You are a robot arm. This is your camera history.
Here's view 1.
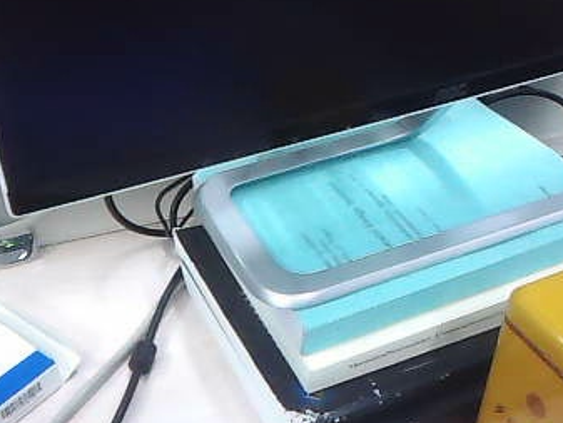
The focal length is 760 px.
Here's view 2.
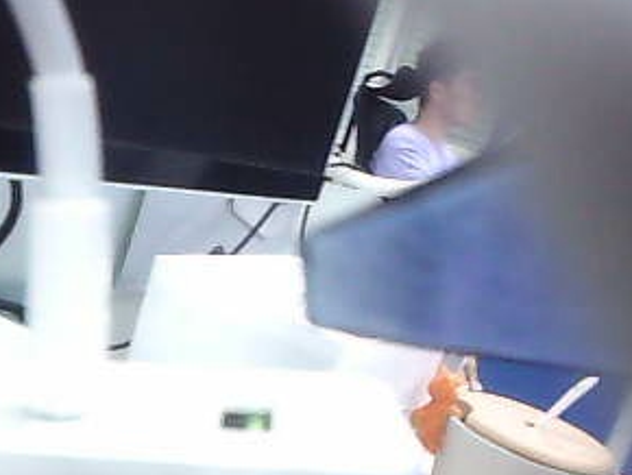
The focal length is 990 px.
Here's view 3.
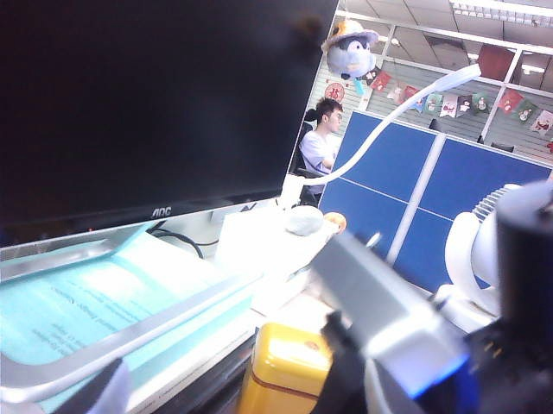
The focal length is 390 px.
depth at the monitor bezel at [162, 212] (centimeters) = 34.7
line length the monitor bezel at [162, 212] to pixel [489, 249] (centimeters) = 57.8
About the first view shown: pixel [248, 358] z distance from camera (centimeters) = 47.9
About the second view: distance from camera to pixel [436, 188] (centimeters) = 12.5
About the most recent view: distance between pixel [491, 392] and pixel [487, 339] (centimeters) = 3.1
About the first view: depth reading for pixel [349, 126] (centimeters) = 44.8
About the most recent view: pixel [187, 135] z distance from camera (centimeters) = 34.4
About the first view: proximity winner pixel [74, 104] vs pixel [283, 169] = pixel [74, 104]
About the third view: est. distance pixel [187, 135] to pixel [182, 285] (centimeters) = 16.1
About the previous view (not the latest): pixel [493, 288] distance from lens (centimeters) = 12.7
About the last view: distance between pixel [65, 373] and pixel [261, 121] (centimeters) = 30.9
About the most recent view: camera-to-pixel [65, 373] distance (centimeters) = 25.3
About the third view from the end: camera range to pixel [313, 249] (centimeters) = 48.5
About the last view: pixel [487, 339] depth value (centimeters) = 20.1
